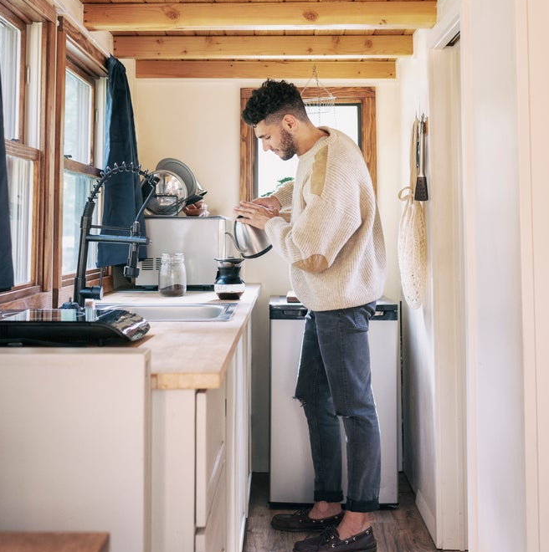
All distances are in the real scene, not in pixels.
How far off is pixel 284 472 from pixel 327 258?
121 centimetres

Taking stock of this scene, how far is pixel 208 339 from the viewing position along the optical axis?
1.32m

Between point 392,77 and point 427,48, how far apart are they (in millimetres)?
668

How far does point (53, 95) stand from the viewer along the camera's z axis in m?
1.96

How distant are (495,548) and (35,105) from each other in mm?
2109

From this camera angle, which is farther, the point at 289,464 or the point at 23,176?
the point at 289,464

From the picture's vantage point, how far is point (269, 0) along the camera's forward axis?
2326mm

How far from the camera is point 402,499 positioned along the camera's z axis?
262 centimetres

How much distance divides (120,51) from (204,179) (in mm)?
795

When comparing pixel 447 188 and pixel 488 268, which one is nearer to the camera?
pixel 488 268

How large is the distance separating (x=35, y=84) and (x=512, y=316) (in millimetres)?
1800

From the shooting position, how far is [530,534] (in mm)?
1265

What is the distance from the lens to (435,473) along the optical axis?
2247 mm

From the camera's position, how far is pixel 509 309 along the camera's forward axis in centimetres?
139

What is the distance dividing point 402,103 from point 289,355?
155 cm

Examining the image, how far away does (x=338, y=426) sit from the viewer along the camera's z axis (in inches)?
90.1

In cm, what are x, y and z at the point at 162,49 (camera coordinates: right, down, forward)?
(-59, -119, 277)

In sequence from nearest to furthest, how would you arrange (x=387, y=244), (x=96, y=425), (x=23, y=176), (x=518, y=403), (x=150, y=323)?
(x=96, y=425) → (x=518, y=403) → (x=150, y=323) → (x=23, y=176) → (x=387, y=244)

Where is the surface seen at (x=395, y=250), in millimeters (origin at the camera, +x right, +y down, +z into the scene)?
(695, -146, 3014)

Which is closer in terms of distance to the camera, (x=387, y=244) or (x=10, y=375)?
(x=10, y=375)

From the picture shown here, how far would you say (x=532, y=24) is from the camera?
1.28 meters

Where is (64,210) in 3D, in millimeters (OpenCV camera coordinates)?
(-905, -282, 2252)

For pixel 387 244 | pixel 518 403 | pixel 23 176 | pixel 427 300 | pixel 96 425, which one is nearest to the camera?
pixel 96 425
